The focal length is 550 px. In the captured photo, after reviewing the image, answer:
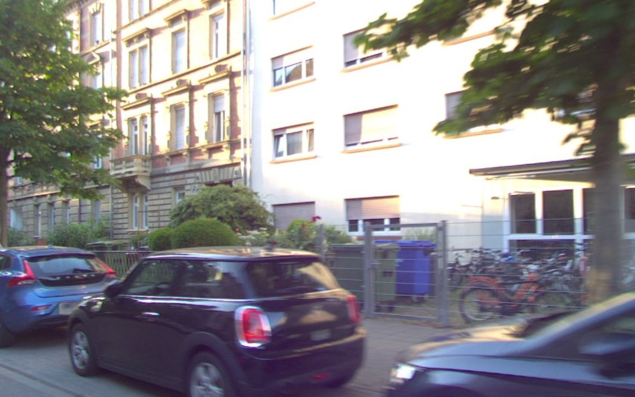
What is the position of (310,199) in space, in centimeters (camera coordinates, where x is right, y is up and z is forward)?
(-26, -6, 2023)

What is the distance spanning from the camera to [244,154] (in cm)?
2278

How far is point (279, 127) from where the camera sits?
21.5 m

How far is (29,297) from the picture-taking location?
25.0 feet

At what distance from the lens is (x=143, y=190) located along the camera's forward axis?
27912 mm

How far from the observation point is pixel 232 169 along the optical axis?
2336 cm

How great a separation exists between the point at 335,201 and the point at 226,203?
3.81 metres

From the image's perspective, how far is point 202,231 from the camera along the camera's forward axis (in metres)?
13.6

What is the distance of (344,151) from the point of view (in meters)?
19.4

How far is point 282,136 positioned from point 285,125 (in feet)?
1.44

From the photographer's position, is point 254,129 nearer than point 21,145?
No

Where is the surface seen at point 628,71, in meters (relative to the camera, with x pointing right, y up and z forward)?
(2.44, 0.96, 4.33)

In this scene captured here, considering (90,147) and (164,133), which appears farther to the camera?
(164,133)

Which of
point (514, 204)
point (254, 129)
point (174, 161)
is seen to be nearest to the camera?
point (514, 204)

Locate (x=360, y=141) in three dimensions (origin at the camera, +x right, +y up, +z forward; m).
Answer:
(1.48, 1.91, 18.89)

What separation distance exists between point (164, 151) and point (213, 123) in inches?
148

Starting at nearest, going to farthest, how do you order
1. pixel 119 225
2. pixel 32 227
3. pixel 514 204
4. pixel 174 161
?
1. pixel 514 204
2. pixel 174 161
3. pixel 119 225
4. pixel 32 227

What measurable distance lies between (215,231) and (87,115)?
473 centimetres

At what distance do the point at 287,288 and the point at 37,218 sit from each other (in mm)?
37335

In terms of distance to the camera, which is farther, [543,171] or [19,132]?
[543,171]

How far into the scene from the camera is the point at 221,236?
13.7 m

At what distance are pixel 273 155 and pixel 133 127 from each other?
11121mm

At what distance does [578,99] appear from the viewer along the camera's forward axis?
5.94 meters
